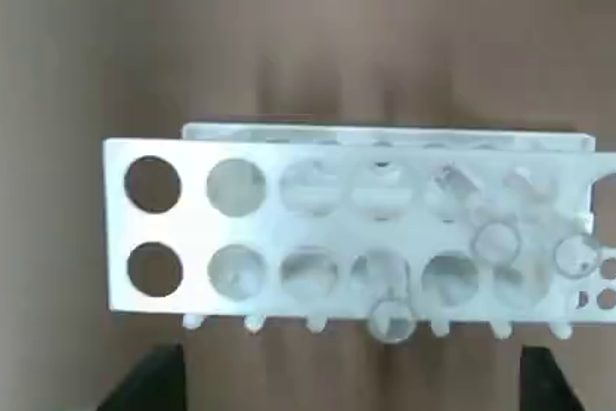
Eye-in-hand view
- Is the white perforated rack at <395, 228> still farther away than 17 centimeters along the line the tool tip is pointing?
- No.
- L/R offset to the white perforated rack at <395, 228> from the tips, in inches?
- 0.4 inches to the right to line up with the white perforated rack at <395, 228>.
